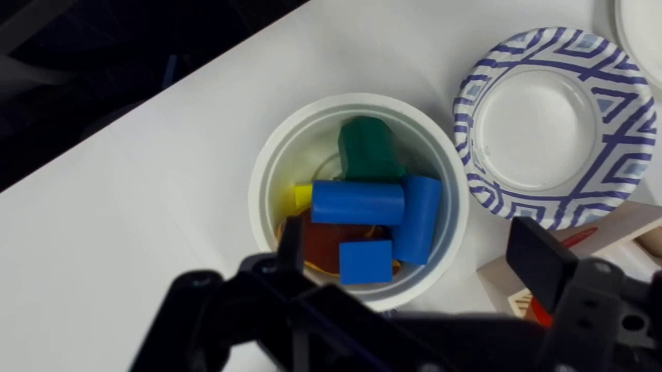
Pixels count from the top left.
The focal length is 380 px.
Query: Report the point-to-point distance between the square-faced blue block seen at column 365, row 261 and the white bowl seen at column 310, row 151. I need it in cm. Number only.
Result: 9.4
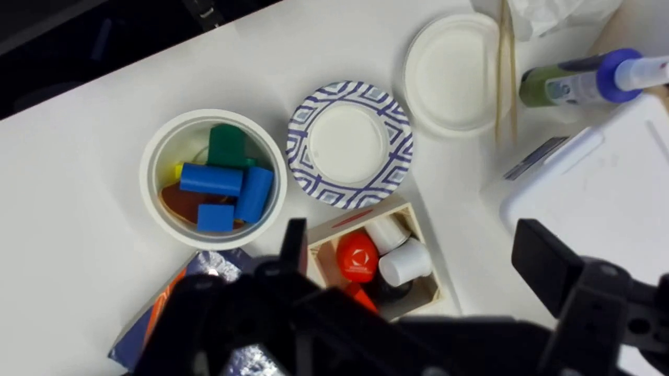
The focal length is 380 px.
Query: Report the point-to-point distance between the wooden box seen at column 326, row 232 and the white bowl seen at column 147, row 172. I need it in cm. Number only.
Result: 20.8
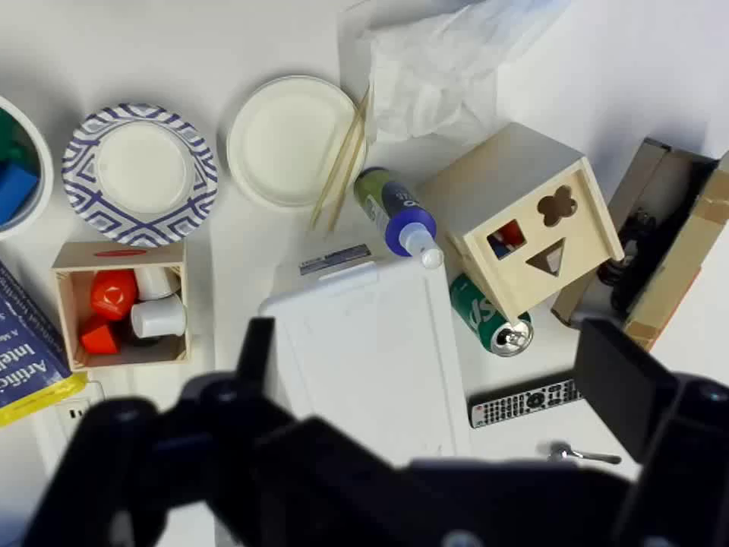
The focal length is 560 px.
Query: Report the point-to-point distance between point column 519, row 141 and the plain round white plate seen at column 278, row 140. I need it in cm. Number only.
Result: 26.9
